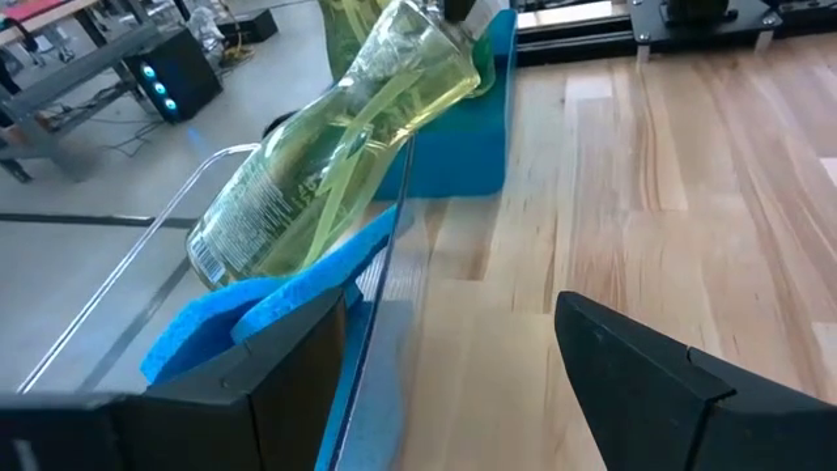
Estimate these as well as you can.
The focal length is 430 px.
Suppose you tipped the photo onto its side so its top edge faced right. Which of the blue sponges or the yellow-green soap bottle @ (x=339, y=170) would sit nearer the left edge?

the blue sponges

Left or right: which direction should I push the blue sponges to close its gap with the photo's centre line?

right

Reading the photo row by row from the top, which of the yellow-green soap bottle @ (x=339, y=170) or the blue sponges would you reach first?

the yellow-green soap bottle

Which side edge, left or right, could the blue sponges reach with the shorter sideways trip?

left

